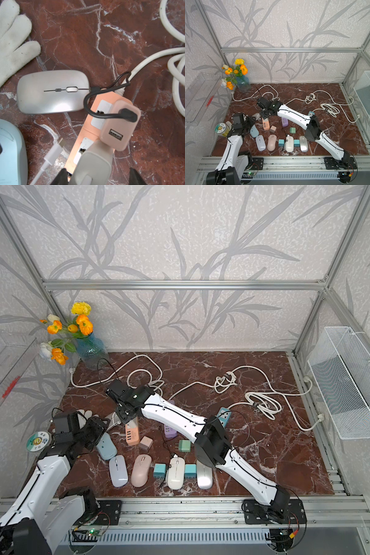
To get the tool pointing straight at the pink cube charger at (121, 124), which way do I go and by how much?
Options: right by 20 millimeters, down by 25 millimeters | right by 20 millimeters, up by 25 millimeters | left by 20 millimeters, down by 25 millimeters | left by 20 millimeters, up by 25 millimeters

right by 20 millimeters, up by 25 millimeters

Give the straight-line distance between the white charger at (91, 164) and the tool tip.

11 millimeters

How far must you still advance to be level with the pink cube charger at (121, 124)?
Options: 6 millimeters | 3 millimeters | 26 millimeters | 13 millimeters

26 millimeters

